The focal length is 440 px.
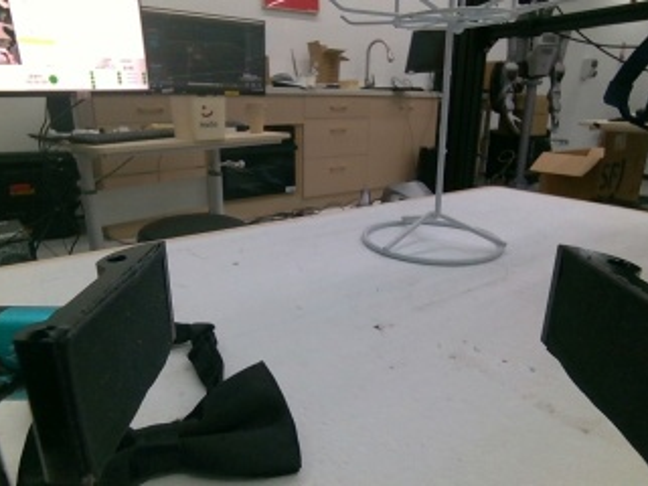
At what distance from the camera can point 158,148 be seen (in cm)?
139.1

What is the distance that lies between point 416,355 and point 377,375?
32 millimetres

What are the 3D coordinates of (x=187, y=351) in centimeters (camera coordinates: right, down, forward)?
(-7.7, 6.1, 24.6)

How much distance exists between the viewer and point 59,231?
94.41 inches

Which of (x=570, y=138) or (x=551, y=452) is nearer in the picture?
(x=551, y=452)

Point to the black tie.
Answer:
(233, 432)

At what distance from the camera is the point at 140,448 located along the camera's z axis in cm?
15.9

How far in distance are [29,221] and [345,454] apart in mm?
2697

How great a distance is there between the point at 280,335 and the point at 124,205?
67.99 inches

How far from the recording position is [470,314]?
11.62 inches

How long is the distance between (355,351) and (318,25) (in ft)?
10.537

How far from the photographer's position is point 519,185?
11.630 ft

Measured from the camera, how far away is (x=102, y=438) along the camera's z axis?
0.212 ft

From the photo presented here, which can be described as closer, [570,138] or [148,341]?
[148,341]

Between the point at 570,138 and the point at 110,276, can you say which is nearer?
the point at 110,276

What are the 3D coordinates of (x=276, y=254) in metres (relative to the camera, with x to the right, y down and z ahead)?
(-0.044, 0.010, 0.404)

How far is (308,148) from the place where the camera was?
9.803 ft

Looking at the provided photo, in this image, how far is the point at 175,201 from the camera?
6.456ft
